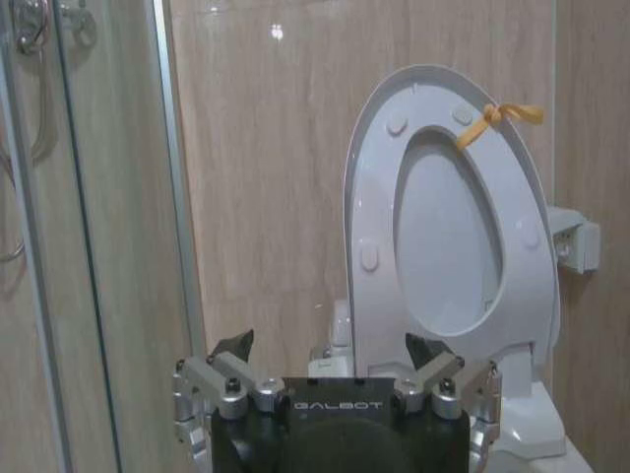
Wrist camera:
Q: Find the distance between the raised lid at (448,236) and the camera. No need to be exact.
A: 0.64 m
Q: Which is the closer of the two, the spot at (283,22) or the spot at (65,442)?
A: The spot at (65,442)
